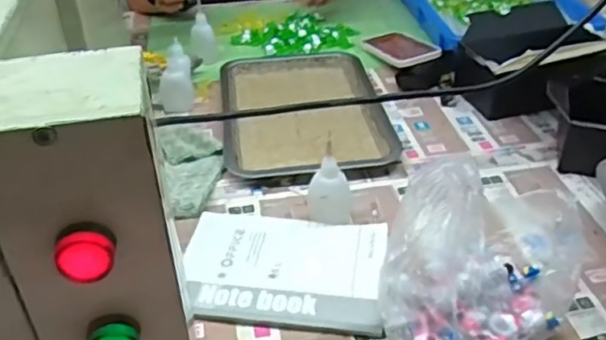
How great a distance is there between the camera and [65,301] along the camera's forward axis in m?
0.324

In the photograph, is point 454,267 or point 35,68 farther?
point 454,267

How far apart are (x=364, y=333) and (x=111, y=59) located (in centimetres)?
31.8

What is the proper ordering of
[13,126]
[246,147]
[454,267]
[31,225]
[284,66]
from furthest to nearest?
[284,66] > [246,147] > [454,267] > [31,225] > [13,126]

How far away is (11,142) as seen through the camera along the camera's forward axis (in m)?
0.266

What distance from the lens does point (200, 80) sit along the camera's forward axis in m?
0.897

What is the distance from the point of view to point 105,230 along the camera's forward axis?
30.3 cm

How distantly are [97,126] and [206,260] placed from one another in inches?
12.81

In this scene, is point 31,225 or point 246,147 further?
point 246,147

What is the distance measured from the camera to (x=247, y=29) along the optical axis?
3.319 feet

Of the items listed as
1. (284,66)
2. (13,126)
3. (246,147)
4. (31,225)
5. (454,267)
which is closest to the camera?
(13,126)

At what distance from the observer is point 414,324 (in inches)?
19.83

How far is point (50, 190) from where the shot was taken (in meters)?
0.284

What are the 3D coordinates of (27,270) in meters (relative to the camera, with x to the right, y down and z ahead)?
(-0.141, 0.051, 0.307)

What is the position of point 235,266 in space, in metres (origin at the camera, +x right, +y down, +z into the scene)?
(-0.064, 0.092, 0.575)

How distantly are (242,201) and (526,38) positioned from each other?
0.454 meters

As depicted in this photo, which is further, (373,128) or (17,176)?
(373,128)

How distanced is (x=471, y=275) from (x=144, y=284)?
11.87 inches

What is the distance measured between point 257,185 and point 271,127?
0.121m

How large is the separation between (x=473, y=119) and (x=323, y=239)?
305mm

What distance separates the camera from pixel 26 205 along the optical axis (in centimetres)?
28.7

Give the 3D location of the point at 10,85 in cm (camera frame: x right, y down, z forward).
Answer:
(-14.4, -4.1, 29.6)

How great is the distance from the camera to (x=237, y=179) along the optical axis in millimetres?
691
